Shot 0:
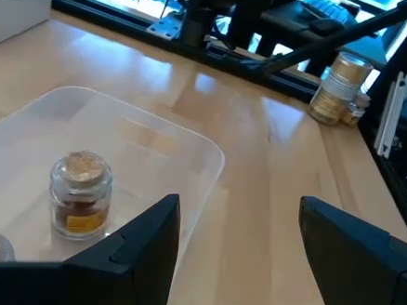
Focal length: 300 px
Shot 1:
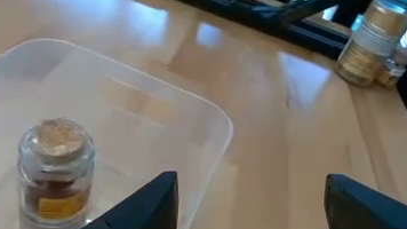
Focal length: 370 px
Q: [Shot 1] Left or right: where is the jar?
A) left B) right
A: A
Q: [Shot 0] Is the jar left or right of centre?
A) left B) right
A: A
